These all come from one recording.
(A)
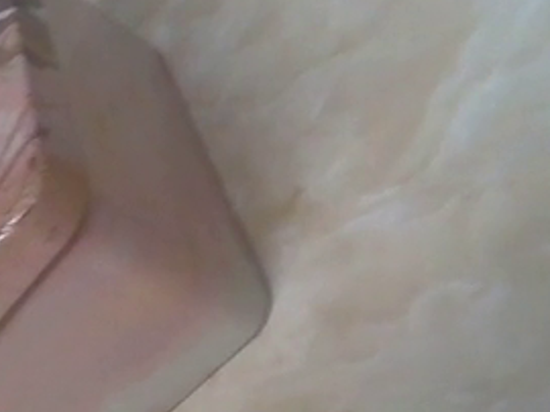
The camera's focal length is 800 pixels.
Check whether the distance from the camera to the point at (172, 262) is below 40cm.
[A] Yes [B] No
[A] Yes
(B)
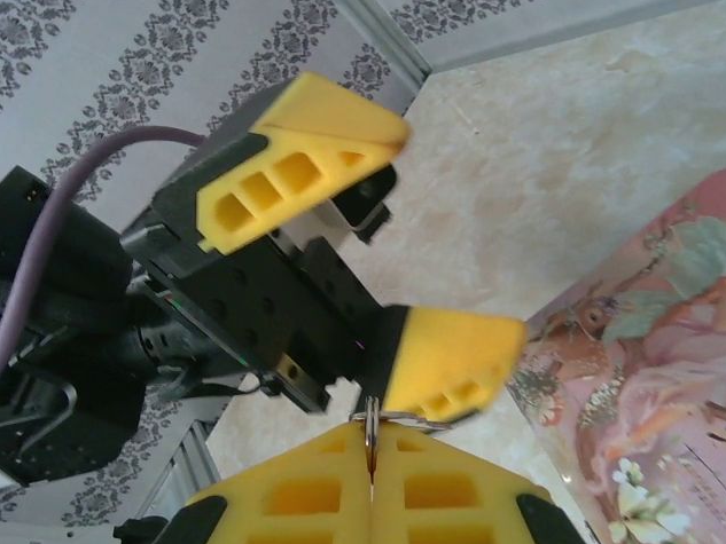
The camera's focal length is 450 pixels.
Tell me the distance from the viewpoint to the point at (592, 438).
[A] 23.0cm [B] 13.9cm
[A] 23.0cm
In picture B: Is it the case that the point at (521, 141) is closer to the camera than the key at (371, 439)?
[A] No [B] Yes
[A] No
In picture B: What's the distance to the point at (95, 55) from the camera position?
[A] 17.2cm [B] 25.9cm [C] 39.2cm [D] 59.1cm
[D] 59.1cm
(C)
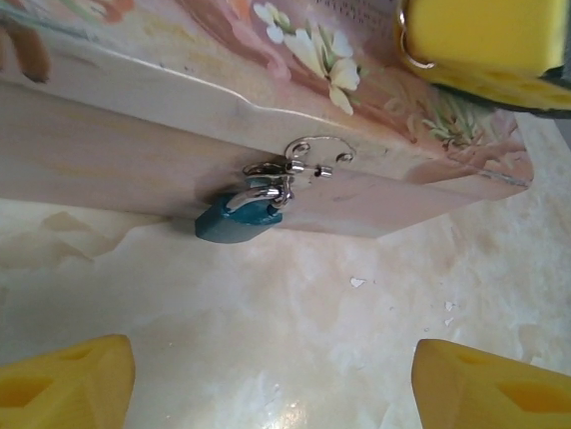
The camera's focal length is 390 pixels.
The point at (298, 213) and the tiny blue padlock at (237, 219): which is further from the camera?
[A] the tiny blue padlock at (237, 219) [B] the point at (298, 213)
[B] the point at (298, 213)
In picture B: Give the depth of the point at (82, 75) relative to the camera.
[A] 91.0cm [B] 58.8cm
[B] 58.8cm
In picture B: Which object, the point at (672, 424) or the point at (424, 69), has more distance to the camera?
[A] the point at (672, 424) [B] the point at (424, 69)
[B] the point at (424, 69)
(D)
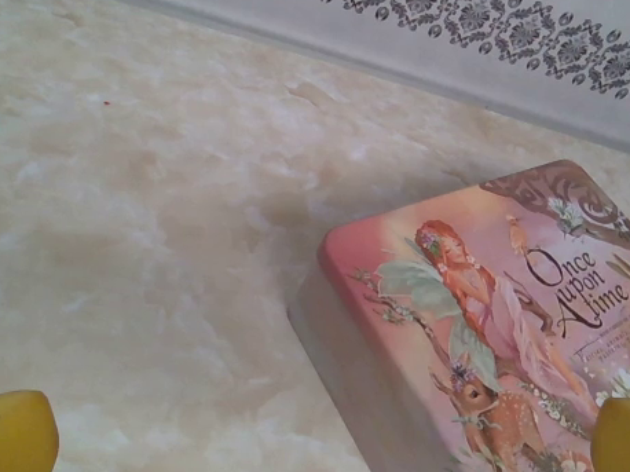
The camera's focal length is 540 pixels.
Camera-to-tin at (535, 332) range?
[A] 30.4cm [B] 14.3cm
[A] 30.4cm
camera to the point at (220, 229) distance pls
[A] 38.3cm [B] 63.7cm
[A] 38.3cm
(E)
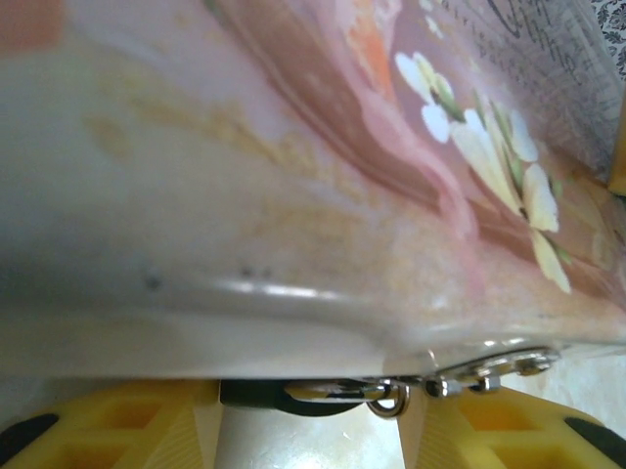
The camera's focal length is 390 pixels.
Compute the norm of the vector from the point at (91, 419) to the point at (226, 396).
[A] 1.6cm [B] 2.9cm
[B] 2.9cm
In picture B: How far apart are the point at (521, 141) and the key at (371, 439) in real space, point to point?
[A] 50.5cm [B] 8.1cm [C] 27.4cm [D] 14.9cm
[A] 50.5cm
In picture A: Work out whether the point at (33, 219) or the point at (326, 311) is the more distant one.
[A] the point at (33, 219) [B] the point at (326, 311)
[B] the point at (326, 311)
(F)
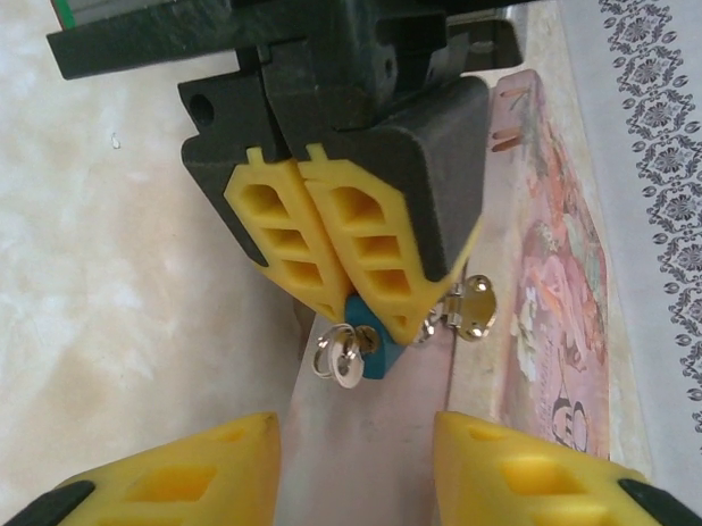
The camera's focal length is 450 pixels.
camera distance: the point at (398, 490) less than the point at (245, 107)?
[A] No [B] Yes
[A] No
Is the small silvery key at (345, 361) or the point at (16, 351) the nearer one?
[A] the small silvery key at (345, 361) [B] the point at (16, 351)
[A] the small silvery key at (345, 361)
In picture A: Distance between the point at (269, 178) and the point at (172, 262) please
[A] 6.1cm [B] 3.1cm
[A] 6.1cm
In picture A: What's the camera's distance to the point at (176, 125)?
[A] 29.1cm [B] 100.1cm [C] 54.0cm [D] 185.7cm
[A] 29.1cm
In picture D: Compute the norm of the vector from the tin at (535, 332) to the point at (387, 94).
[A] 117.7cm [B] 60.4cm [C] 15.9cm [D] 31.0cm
[D] 31.0cm
